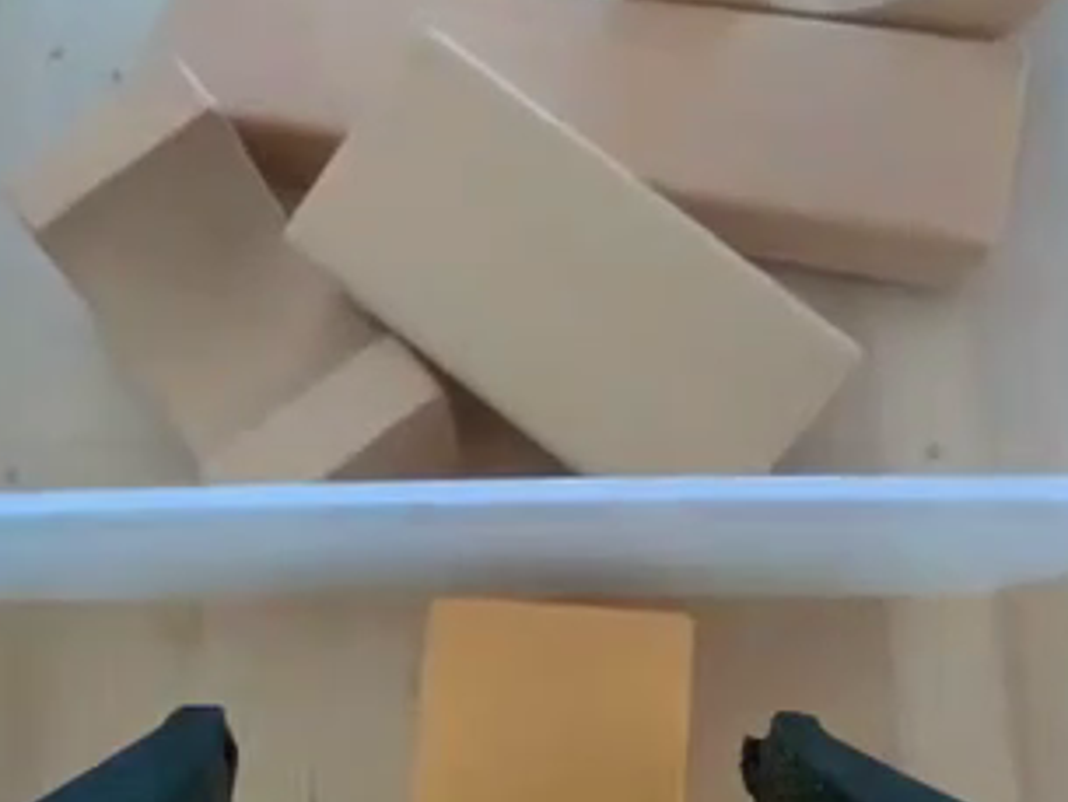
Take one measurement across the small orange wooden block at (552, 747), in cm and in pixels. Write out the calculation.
Real size ≈ 2.9 cm
Edge pixels: (417, 737), (683, 757)
Apparent size = √((683 - 417)² + (757 - 737)²) = 267 px
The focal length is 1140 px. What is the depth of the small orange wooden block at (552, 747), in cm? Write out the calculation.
Distance from the camera = focal length · real size / apparent size = 1140 · 2.9 / 267 = 12.4 cm
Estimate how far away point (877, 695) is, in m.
0.144
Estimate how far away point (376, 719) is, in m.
0.152
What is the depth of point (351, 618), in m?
0.156
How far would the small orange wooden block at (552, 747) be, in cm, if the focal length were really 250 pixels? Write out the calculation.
Distance from the camera = focal length · real size / apparent size = 250 · 2.9 / 267 = 2.7 cm
